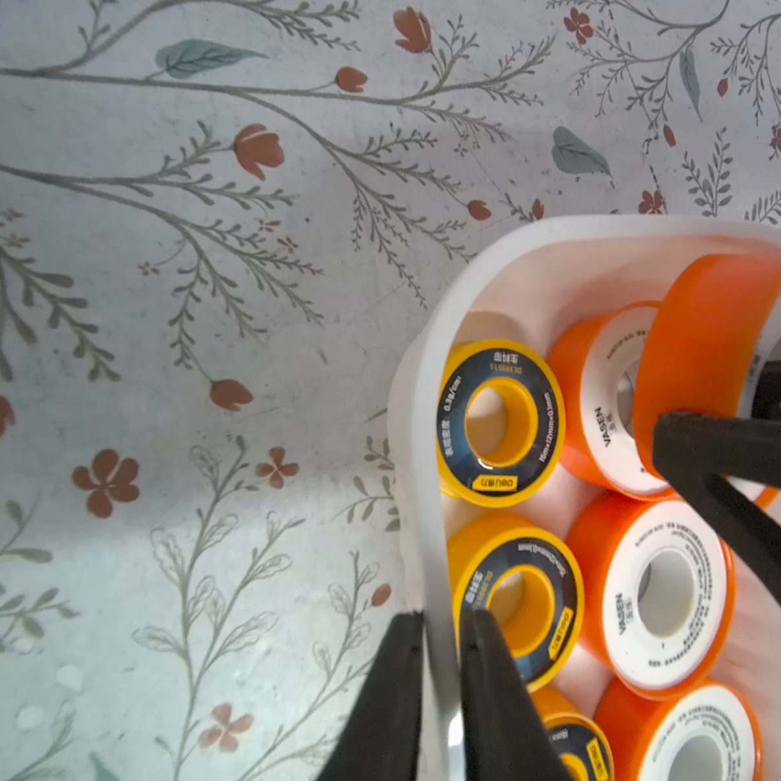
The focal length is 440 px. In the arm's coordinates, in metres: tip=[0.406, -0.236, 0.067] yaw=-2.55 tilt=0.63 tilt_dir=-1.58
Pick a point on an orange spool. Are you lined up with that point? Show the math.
Orange spool: at (740, 307)
Going straight down, the gripper lands at: (383, 544)
Error right in the image ≈ 0.069 m
Error up in the image ≈ 0.068 m
Image right, in the arm's axes = (cos(yaw), sin(yaw)) = (cos(-2.55), sin(-2.55)) = (-0.830, -0.558)
Image up, in the arm's axes = (-sin(yaw), cos(yaw)) = (0.558, -0.830)
Move = error right * image right + error up * image up = 0.069 * (-0.830, -0.558) + 0.068 * (0.558, -0.830) = (-0.019, -0.095) m
New position = tip + move = (0.406, -0.236) + (-0.019, -0.095) = (0.387, -0.331) m
Length of the move = sqrt((-0.019)^2 + (-0.095)^2) = 0.097 m
Lined up (within 0.02 m)? 0.097 >= 0.02, so no
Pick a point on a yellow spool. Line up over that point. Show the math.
Yellow spool: at (502, 548)
Going straight down, the gripper lands at: (383, 544)
Error right in the image ≈ 0.033 m
Error up in the image ≈ 0.002 m
Image right, in the arm's axes = (cos(yaw), sin(yaw)) = (cos(-2.55), sin(-2.55)) = (-0.830, -0.558)
Image up, in the arm's axes = (-sin(yaw), cos(yaw)) = (0.558, -0.830)
Move = error right * image right + error up * image up = 0.033 * (-0.830, -0.558) + 0.002 * (0.558, -0.830) = (-0.026, -0.020) m
New position = tip + move = (0.406, -0.236) + (-0.026, -0.020) = (0.380, -0.256) m
Length of the move = sqrt((-0.026)^2 + (-0.020)^2) = 0.033 m
Lined up to begin with (within 0.02 m)? 0.033 >= 0.02, so no
